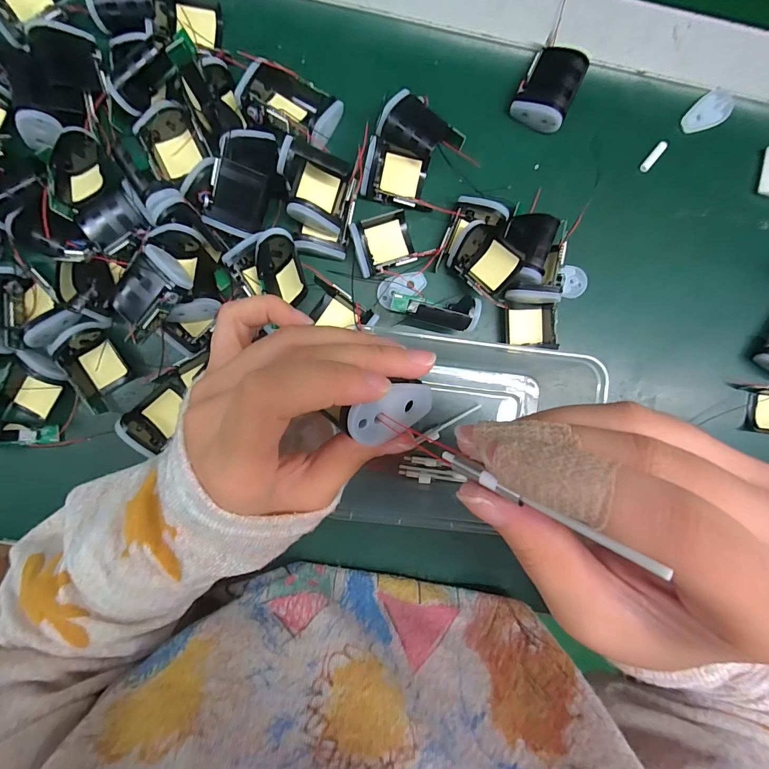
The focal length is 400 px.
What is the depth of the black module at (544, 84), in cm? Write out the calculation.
Edges: (570, 48), (529, 129)
Real span: about 6.1 cm
Span in the image = sqrt((570 - 529)^2 + (129 - 48)^2) = 91 px
Distance from the camera = focal length * real span / span in the image = 400 * 6.1 / 91 = 26.8 cm
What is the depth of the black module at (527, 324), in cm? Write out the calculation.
Edges: (504, 325), (555, 325)
Real span: about 3.6 cm
Span in the image = 555 - 504 = 51 px
Distance from the camera = focal length * real span / span in the image = 400 * 3.6 / 51 = 28.2 cm
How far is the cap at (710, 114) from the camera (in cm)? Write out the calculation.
Edges: (684, 134), (731, 94)
Real span: about 4.3 cm
Span in the image = sqrt((731 - 684)^2 + (134 - 94)^2) = 62 px
Distance from the camera = focal length * real span / span in the image = 400 * 4.3 / 62 = 27.7 cm
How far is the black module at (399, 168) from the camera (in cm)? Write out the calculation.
Edges: (363, 165), (426, 177)
Real span: about 4.3 cm
Span in the image = sqrt((426 - 363)^2 + (177 - 165)^2) = 64 px
Distance from the camera = focal length * real span / span in the image = 400 * 4.3 / 64 = 26.9 cm
